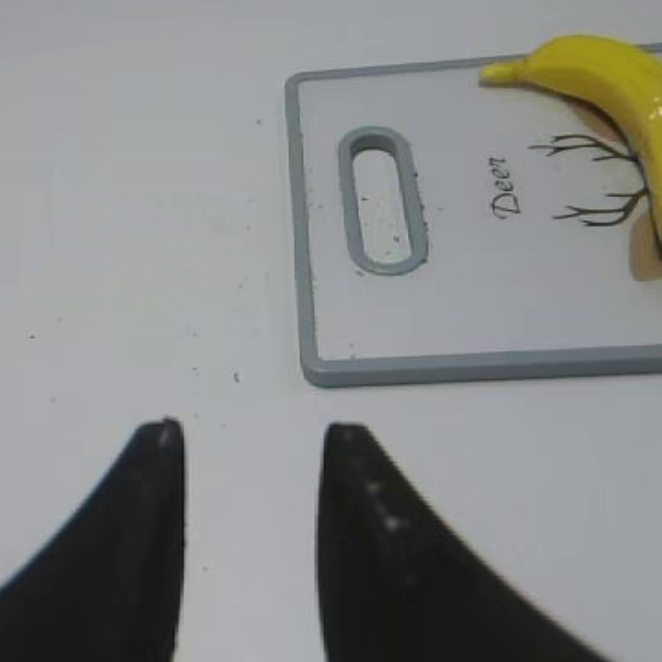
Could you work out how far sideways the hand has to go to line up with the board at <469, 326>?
Looks like 10 cm right.
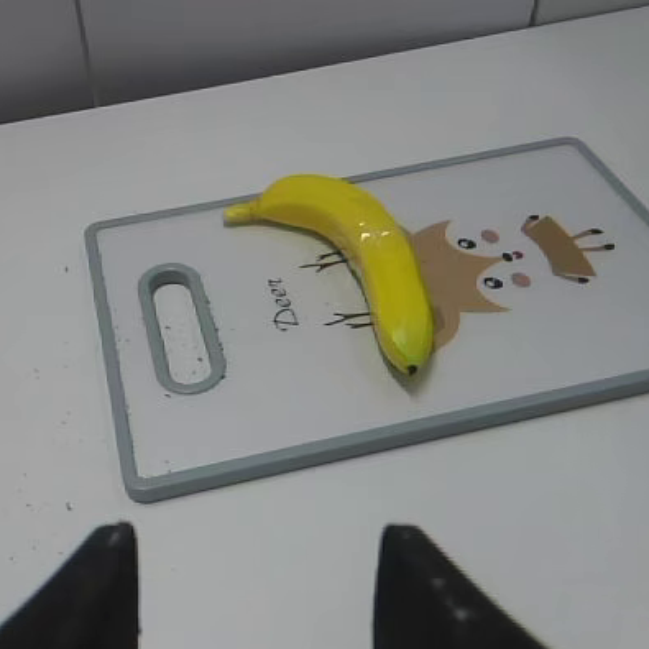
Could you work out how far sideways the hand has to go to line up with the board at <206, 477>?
Looks like 2 cm left.
